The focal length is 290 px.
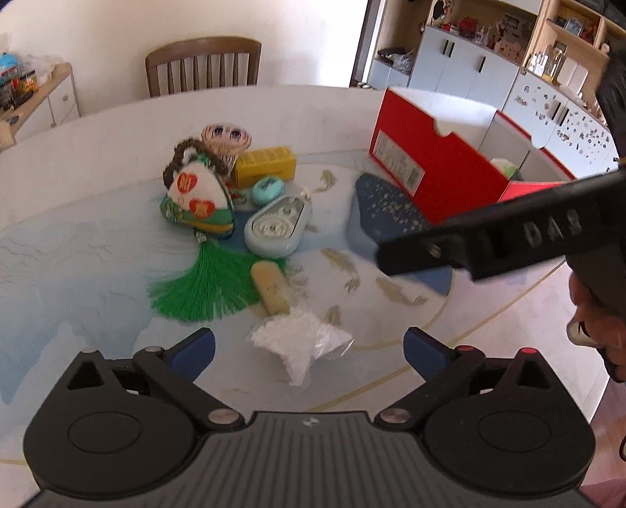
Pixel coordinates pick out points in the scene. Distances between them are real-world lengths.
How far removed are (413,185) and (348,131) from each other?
0.18 m

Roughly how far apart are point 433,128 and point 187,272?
0.30m

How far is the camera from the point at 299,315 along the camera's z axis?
0.20 meters

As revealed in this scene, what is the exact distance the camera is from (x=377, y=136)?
1.248 feet

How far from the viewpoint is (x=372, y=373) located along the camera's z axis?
209 millimetres

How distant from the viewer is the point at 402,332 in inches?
9.26

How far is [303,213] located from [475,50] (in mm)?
2400

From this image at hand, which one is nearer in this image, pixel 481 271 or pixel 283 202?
pixel 481 271

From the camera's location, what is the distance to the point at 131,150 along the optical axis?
0.35m

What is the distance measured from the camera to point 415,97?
0.36 m

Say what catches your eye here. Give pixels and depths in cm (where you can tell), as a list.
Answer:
- green tassel (197,199): 23.8 cm
- clear plastic bag (303,337)
- wooden chair (203,64): 92.2 cm
- red open box (426,164): 31.3 cm
- beige tube (270,287): 22.6 cm
- yellow box (265,164): 30.9 cm

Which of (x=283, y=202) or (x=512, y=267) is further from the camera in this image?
(x=283, y=202)

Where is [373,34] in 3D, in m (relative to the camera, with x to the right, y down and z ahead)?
(0.666, -2.393, 2.365)

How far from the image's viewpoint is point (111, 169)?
32.0cm

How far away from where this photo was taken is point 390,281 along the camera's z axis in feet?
0.88

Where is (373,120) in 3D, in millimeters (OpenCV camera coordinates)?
(120, -267, 503)

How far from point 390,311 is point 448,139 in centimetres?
19.3
